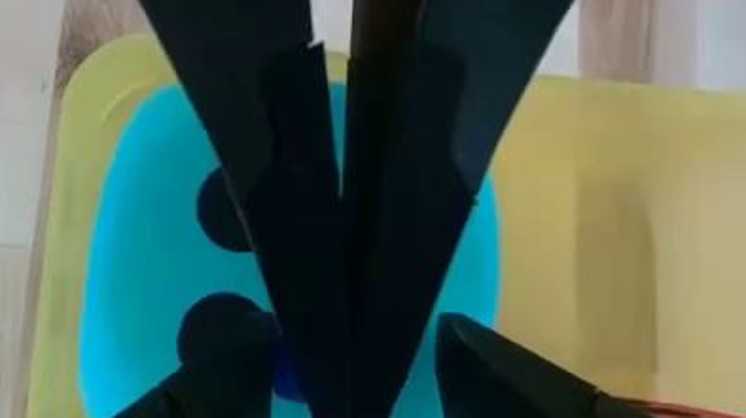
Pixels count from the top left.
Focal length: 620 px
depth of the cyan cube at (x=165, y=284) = 11.2 centimetres
